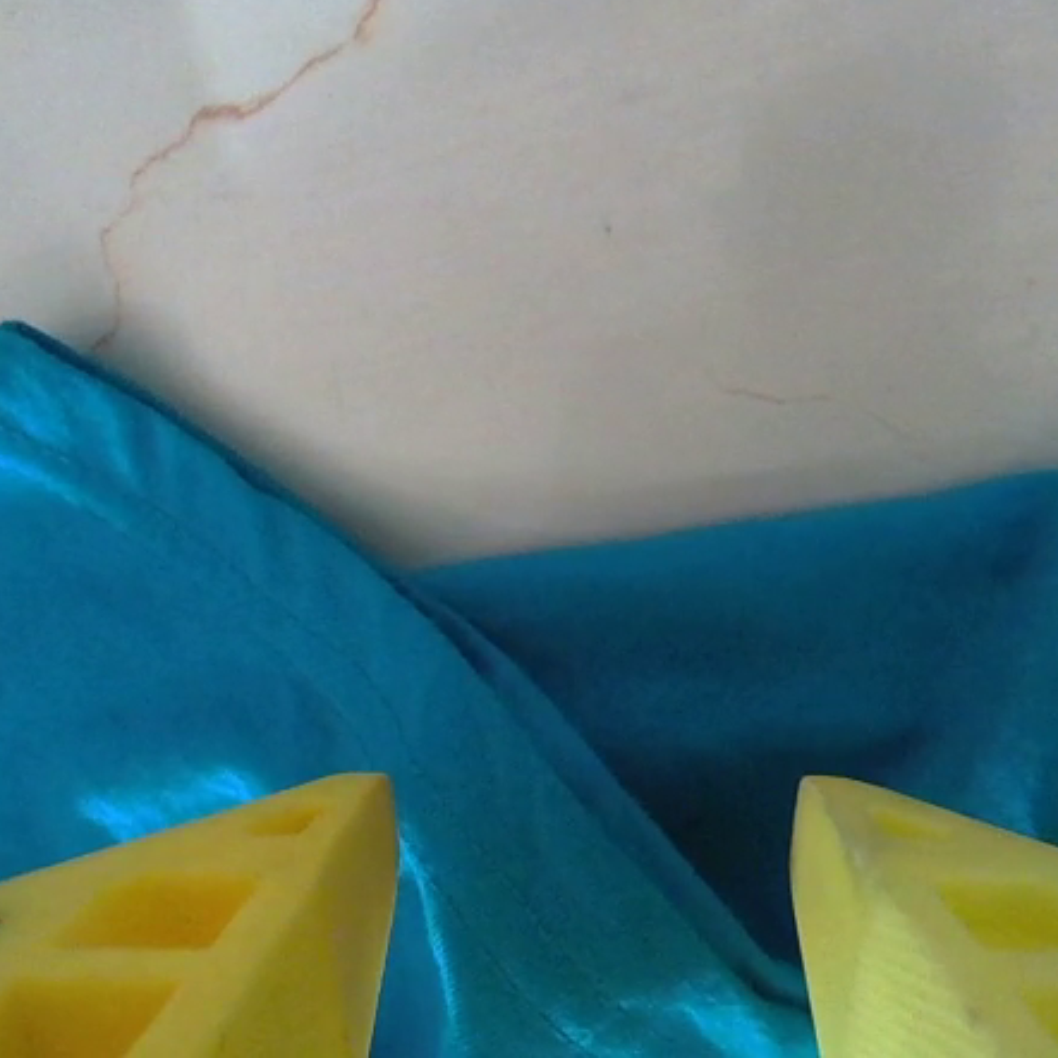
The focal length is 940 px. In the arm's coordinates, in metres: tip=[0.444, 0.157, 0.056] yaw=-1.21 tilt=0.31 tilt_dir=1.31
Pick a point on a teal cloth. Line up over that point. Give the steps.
Teal cloth: pixel (94, 637)
Where the gripper would land: (644, 699)
Error right in the image ~ -0.079 m
Error up in the image ~ 0.000 m
Image right, in the arm's axes = (cos(yaw), sin(yaw)) = (cos(-1.21), sin(-1.21)) = (0.353, -0.936)
Image up, in the arm's axes = (-sin(yaw), cos(yaw)) = (0.936, 0.353)
Move = error right * image right + error up * image up = -0.079 * (0.353, -0.936) + 0.000 * (0.936, 0.353) = (-0.028, 0.074) m
Target = tip + move = (0.444, 0.157) + (-0.028, 0.074) = (0.416, 0.231) m
Distance to move = sqrt((-0.028)**2 + 0.074**2) = 0.079 m
Lined up before moving (within 0.02 m)? 0.079 >= 0.02, so no
